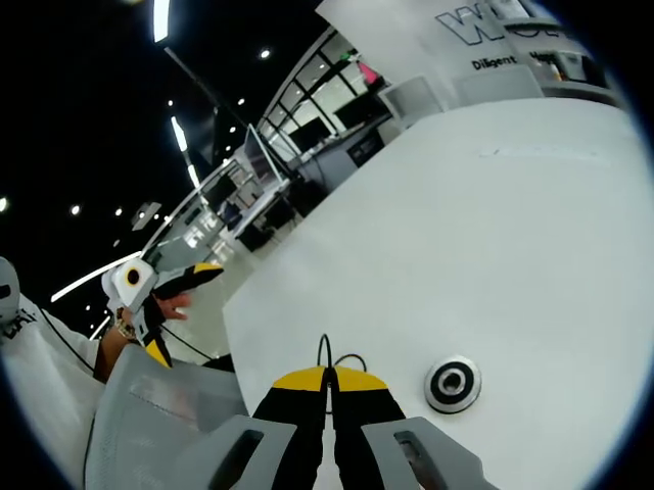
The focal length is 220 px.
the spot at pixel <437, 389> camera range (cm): 11.3
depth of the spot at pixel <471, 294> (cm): 16.6
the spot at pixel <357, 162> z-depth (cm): 197.7
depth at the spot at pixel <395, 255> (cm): 27.2
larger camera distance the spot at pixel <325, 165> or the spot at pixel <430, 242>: spot at pixel <325, 165>
